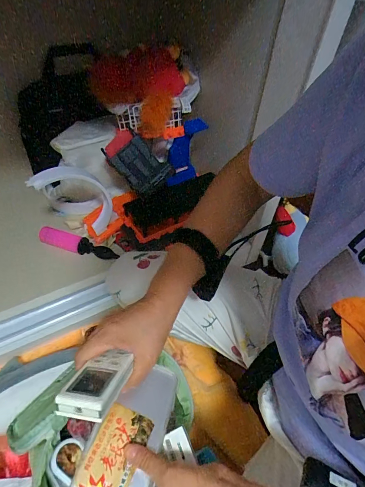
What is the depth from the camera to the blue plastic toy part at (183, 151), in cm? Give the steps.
Edges: (193, 119), (178, 184)
Real size parallel to the image plane ≈ 19.3 cm
Apparent size = √((193 − 178)² + (184 − 119)²) = 67 px
Focal length ≈ 300 px
Depth = focal length × real size ÷ apparent size = 300 × 19.3 ÷ 67 = 86.4 cm
